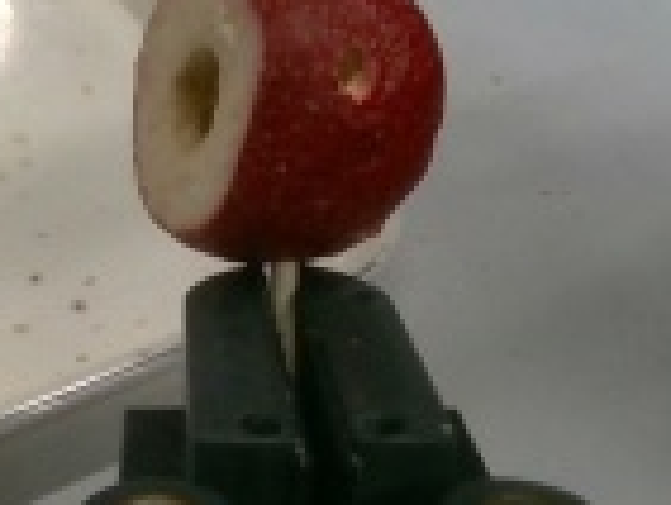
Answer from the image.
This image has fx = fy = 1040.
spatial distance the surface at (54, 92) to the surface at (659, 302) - 0.145 m
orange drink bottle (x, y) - not in view
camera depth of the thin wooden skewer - 0.102 m
